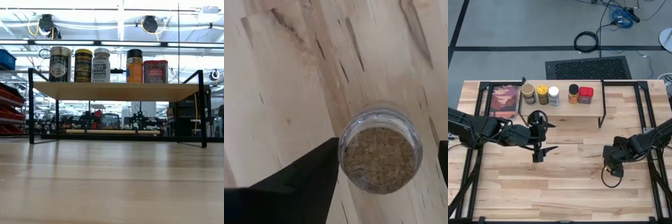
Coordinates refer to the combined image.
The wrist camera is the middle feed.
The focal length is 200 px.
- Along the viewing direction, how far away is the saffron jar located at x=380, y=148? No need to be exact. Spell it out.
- eighty-six millimetres
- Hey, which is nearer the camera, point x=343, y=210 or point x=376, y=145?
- point x=376, y=145
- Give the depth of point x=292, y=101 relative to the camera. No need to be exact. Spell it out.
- one hundred fifty-four millimetres
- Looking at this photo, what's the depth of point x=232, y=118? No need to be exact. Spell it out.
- one hundred sixty-seven millimetres
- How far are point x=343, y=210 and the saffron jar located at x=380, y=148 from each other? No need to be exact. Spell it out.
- ninety-six millimetres
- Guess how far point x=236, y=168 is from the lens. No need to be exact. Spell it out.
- one hundred seventy-four millimetres
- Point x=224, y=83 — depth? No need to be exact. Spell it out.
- one hundred sixty-four millimetres
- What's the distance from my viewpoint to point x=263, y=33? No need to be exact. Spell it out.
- one hundred fifty millimetres
